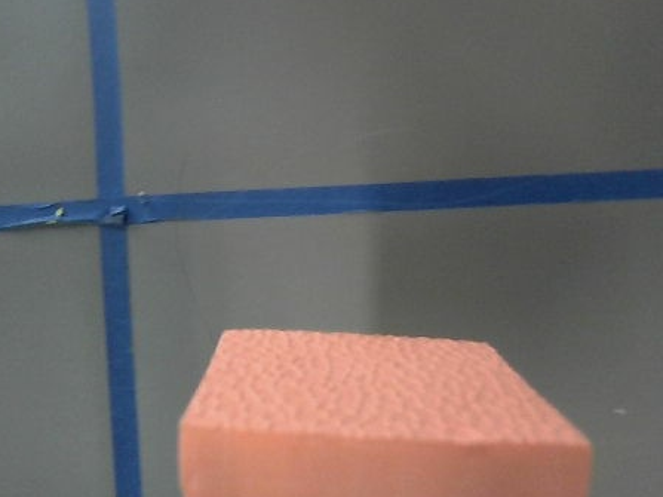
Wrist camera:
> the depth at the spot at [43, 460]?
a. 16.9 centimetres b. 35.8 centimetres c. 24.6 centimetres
c.
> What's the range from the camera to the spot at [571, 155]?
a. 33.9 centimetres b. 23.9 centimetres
b.
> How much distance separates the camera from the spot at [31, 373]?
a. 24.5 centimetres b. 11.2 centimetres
a.
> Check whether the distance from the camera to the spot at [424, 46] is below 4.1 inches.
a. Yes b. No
b.
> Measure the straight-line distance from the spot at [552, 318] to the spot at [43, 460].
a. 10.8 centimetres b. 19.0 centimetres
b.
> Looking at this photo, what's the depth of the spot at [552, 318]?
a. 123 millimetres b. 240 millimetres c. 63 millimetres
b.
